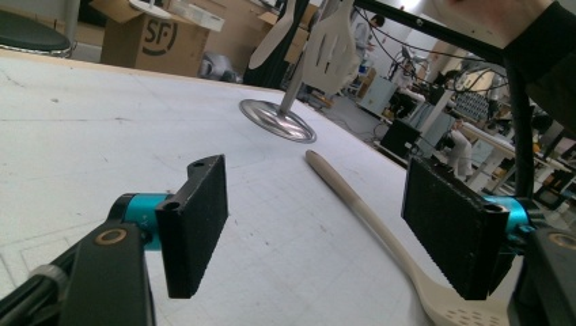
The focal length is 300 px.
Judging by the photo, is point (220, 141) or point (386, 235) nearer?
point (386, 235)

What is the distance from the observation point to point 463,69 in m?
3.16

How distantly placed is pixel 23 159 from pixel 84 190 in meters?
0.05

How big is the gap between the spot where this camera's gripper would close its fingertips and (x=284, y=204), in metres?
0.19

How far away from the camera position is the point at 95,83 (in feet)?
1.13

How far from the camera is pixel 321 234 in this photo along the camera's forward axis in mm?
281

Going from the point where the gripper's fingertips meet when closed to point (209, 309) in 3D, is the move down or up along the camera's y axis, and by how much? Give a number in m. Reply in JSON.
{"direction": "down", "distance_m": 0.076}

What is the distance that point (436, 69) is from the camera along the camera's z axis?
11.501 feet

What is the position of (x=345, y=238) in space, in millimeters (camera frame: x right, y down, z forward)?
(57, 75, 293)

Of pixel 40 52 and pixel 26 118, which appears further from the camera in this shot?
pixel 40 52

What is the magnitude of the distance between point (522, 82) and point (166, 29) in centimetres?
177.5

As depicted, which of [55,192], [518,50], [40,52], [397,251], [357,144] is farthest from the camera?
[40,52]

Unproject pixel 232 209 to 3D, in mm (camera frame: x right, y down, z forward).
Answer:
(-47, 41, 254)

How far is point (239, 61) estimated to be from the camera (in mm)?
3373

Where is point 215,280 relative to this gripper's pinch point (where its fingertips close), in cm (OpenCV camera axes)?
(-5.5, 6.7, 7.2)

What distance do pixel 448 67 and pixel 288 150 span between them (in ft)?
12.19

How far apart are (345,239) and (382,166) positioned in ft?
1.03

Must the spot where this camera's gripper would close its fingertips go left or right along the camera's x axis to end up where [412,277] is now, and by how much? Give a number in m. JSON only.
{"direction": "right", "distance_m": 0.106}

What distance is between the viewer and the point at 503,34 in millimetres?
336

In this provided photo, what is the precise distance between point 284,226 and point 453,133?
140.53 inches

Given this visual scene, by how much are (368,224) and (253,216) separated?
0.14 metres

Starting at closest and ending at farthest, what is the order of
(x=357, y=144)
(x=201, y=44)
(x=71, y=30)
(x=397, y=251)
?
(x=397, y=251)
(x=357, y=144)
(x=71, y=30)
(x=201, y=44)

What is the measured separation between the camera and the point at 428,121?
315.5cm

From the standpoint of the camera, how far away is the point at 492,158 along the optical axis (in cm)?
266.7

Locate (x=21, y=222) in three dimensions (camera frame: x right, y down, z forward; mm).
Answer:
(-148, 33, 163)

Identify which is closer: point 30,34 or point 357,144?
point 357,144

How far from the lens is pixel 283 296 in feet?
0.65
